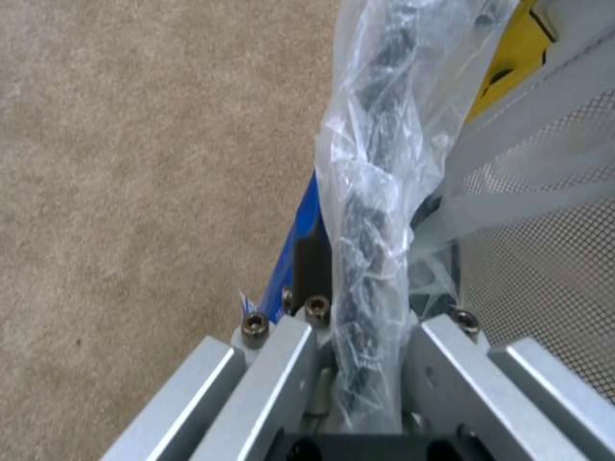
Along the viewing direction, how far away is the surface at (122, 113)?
44.9 cm
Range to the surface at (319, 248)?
11.8 cm
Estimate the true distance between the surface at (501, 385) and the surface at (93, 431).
41.3 cm
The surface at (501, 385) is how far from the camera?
6.7 cm
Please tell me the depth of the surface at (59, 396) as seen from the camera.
34.4 cm
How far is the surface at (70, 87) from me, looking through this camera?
44.9 cm
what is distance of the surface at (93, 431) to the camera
34.0 cm
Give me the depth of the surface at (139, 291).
38.6 cm
